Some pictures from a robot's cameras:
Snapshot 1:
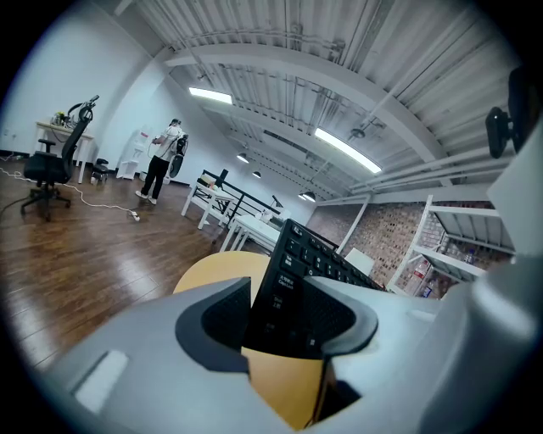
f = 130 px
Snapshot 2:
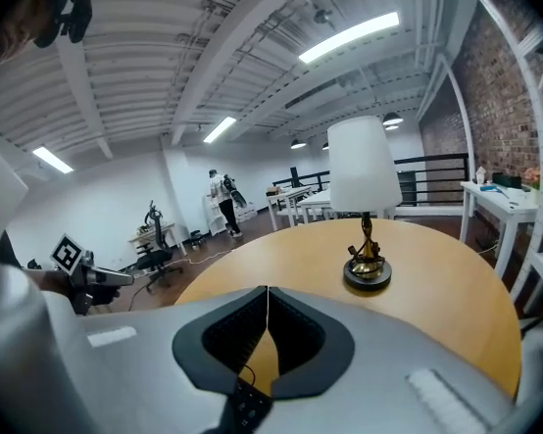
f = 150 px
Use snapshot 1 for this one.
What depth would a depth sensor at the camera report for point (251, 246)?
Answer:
around 2.69 m
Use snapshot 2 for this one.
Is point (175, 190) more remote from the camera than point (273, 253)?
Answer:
yes
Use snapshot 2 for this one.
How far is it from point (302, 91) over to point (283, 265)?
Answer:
around 3.32 m
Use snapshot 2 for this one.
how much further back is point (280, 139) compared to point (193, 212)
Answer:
around 1.98 m
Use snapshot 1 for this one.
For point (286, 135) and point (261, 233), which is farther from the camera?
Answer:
point (286, 135)
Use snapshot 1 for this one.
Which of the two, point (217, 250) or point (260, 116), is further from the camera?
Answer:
point (260, 116)
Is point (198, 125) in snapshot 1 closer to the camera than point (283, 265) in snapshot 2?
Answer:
no
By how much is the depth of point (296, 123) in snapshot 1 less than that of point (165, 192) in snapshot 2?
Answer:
0.72 m
